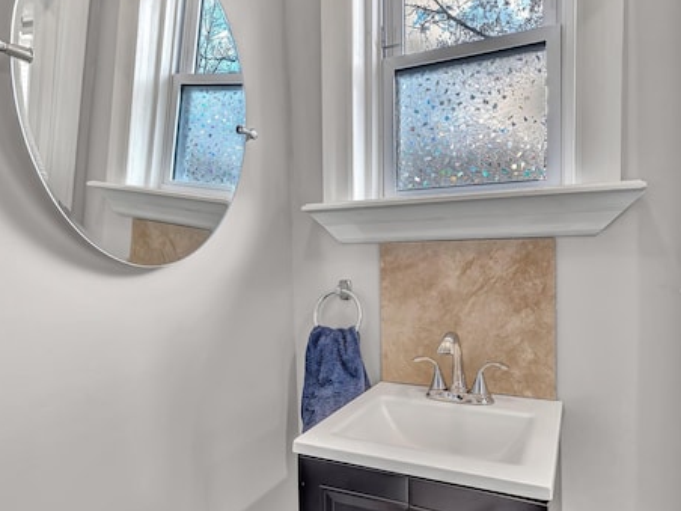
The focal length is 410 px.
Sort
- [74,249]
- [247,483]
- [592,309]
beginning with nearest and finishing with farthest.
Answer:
[74,249]
[592,309]
[247,483]

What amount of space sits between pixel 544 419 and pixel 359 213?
69 centimetres

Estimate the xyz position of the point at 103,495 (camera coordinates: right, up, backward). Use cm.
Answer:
(-43, -44, -82)

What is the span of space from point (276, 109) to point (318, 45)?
240mm

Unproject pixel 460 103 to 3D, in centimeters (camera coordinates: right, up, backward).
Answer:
(35, 44, -115)

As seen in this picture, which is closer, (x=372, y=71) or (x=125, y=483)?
(x=125, y=483)

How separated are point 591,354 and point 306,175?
965 millimetres

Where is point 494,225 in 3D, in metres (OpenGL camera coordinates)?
(0.40, 0.08, -1.00)

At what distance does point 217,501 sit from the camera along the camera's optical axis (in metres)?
1.06

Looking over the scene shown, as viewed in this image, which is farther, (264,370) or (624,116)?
(264,370)

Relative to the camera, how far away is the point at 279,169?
1.32 meters

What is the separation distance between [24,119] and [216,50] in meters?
0.51

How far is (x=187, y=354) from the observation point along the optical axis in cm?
99

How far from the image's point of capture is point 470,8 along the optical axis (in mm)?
1140

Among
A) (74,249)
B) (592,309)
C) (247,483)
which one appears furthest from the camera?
(247,483)

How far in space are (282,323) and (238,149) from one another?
541 mm

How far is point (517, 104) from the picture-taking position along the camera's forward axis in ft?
3.50

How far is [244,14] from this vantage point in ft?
3.92

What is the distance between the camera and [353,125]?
4.00 ft

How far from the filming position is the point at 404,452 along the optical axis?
0.75 meters

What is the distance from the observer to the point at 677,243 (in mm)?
831

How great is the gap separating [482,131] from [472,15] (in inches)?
13.3

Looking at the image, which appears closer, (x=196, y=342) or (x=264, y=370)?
(x=196, y=342)
